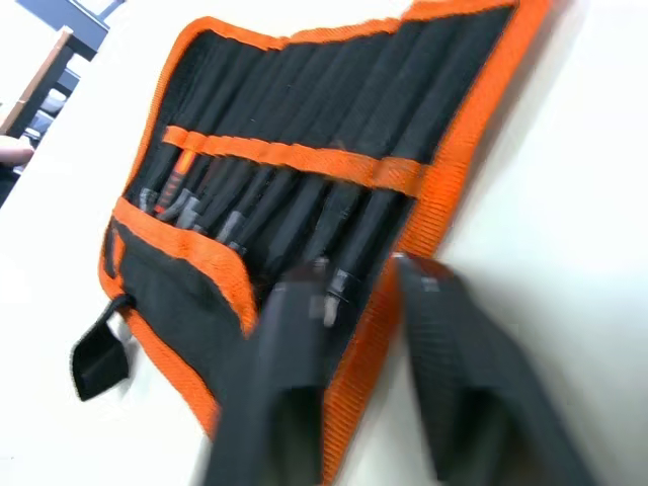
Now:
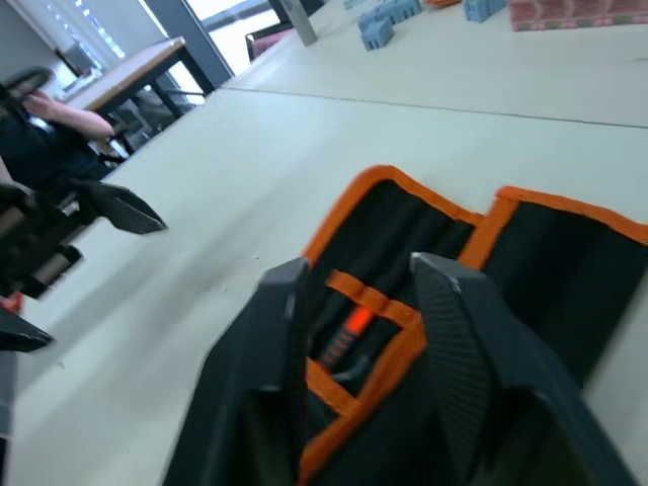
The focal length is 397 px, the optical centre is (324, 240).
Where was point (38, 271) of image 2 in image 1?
out of view
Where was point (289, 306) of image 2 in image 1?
on the gripper
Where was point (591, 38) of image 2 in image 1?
out of view
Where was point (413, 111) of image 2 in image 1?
out of view
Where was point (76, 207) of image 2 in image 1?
out of view
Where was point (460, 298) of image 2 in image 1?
on the gripper
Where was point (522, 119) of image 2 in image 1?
out of view
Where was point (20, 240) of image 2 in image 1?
out of view
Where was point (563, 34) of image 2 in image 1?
out of view
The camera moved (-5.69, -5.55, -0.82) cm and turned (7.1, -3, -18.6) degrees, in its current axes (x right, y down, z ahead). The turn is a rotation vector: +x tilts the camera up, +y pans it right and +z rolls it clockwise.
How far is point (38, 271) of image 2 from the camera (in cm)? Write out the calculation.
In image 1: out of view, so can't triangulate
Depth by eye ≈ 22.0 cm
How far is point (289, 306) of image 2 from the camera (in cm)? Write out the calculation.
In image 1: it moves with the camera, so can't triangulate
Depth by eye ≈ 7.3 cm
